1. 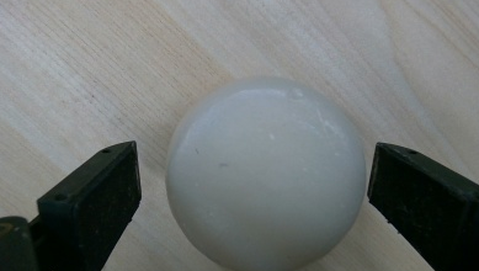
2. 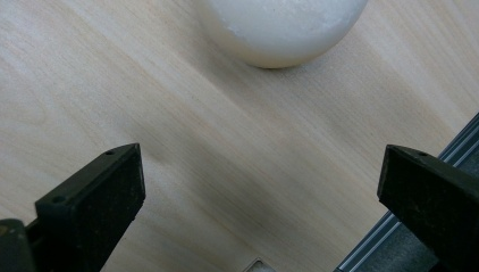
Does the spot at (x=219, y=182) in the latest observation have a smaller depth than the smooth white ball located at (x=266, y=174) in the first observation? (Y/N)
N
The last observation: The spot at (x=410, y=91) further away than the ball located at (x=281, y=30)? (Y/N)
Y
